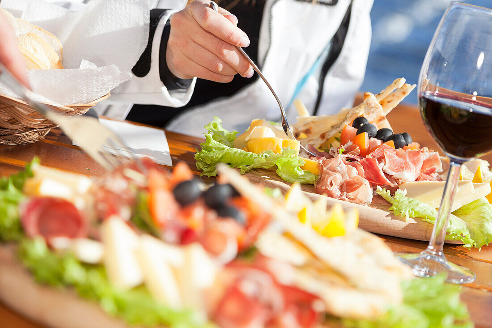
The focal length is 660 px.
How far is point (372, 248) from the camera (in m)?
0.48
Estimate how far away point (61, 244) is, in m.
0.43
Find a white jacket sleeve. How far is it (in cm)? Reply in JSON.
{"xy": [150, 73], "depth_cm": 90.2}
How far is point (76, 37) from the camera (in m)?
0.81
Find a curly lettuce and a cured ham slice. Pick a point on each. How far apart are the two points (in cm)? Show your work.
Curly lettuce: at (246, 159), depth ≈ 71.2 cm
Cured ham slice: at (407, 163), depth ≈ 72.7 cm
Difference in the image plane ≈ 17.8 cm
Depth difference = 72.7 - 71.2 = 1.5 cm
Distance = √(difference in the image plane² + depth difference²) = √(17.8² + 1.5²) = 17.9 cm
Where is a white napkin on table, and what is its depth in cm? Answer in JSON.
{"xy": [142, 140], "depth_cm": 78.1}
